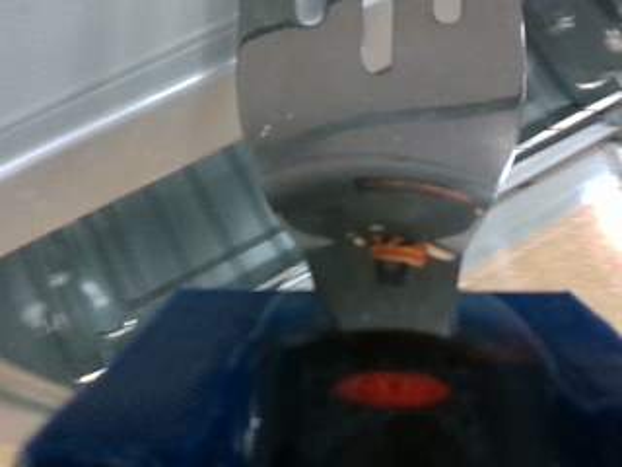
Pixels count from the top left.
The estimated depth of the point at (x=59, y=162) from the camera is 5.3 inches.
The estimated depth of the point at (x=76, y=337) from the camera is 9.0 inches.
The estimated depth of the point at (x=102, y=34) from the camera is 5.4 inches.
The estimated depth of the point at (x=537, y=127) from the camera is 11.5 inches.
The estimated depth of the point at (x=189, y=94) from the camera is 5.4 inches.
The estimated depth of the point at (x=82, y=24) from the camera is 5.4 inches.
